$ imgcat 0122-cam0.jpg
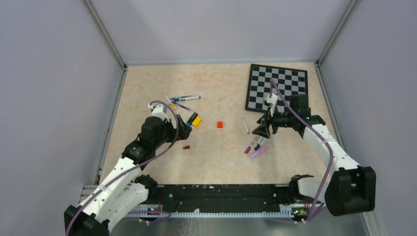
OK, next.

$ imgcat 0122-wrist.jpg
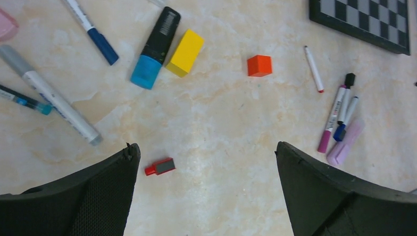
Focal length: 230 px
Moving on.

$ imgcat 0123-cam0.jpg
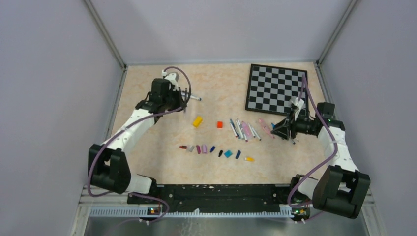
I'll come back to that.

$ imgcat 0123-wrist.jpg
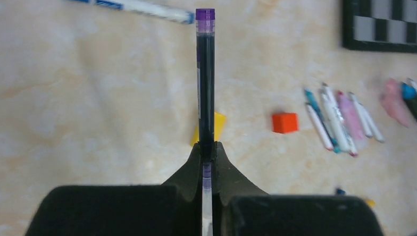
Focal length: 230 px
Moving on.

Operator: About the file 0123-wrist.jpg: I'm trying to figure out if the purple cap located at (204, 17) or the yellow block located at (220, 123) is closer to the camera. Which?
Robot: The purple cap is closer to the camera.
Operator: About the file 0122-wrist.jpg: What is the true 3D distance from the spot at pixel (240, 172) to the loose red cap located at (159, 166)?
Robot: Close to 0.119 m.
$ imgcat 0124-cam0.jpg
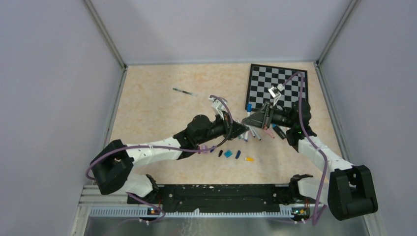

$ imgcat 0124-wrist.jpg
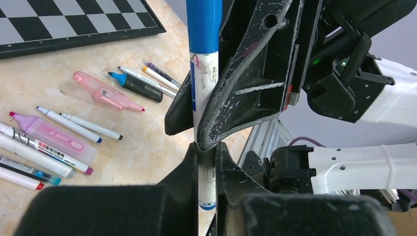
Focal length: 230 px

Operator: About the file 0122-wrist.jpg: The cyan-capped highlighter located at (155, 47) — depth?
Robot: 0.265 m or so.
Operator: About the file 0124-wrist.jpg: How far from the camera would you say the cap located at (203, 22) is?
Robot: Roughly 0.102 m.
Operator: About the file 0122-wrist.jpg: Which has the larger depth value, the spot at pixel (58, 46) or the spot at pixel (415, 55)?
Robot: That's the spot at pixel (415, 55).
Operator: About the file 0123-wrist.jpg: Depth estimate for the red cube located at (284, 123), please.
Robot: Around 0.305 m.
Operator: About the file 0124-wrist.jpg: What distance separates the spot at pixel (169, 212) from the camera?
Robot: About 0.043 m from the camera.
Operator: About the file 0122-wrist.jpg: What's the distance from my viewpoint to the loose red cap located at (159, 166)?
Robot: It's roughly 0.261 m from the lens.
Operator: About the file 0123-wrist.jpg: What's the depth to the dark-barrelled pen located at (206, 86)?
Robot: Roughly 0.119 m from the viewpoint.
